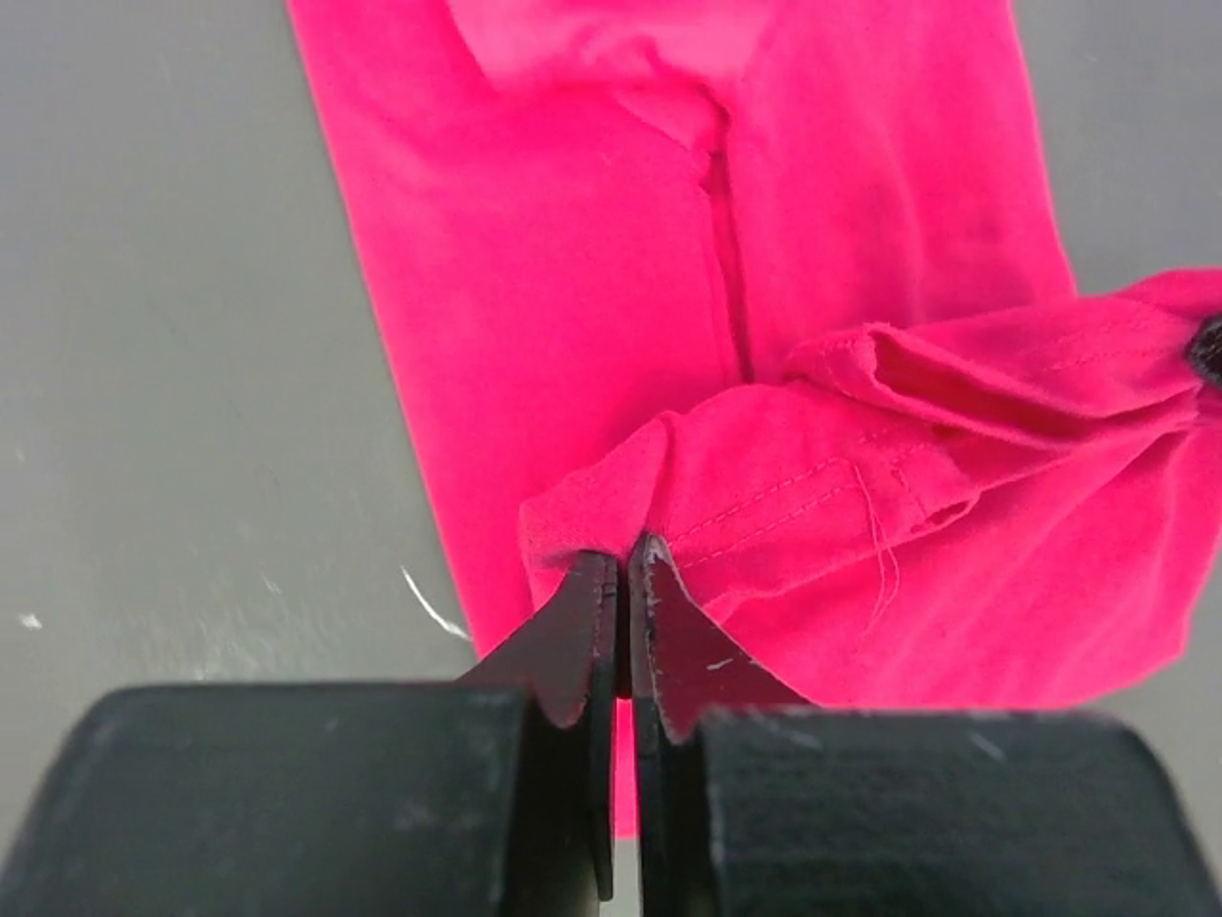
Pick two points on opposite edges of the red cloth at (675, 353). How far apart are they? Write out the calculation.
Physical span ≈ 20.4 cm
Edges: (388, 353), (1182, 353)
Span in the image = 1182 - 388 = 794 px
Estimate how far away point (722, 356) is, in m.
0.23
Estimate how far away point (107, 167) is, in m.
0.22
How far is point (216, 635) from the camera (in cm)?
22.1
